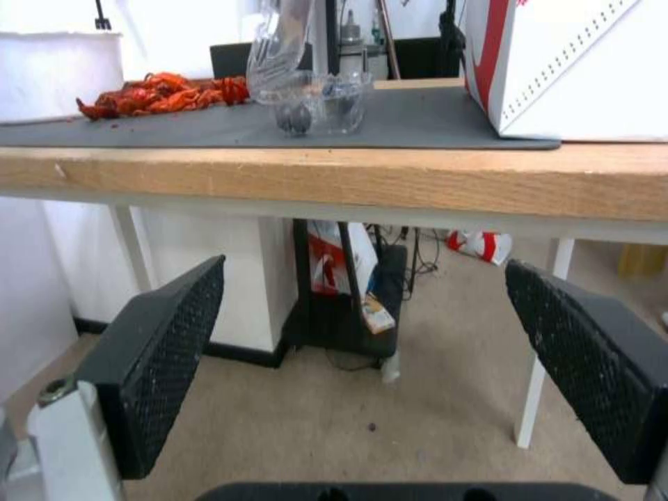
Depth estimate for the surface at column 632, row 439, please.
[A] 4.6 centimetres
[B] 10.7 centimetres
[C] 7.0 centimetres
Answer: [C] 7.0 centimetres
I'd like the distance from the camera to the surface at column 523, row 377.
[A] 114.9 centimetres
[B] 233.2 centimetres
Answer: [A] 114.9 centimetres
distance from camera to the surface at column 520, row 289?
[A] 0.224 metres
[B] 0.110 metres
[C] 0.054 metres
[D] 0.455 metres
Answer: [B] 0.110 metres
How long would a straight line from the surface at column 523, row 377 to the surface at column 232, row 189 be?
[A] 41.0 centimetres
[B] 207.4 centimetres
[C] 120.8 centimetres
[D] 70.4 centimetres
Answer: [C] 120.8 centimetres
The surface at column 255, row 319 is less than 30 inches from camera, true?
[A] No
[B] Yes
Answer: [A] No
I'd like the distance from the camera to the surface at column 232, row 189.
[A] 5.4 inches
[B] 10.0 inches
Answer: [B] 10.0 inches
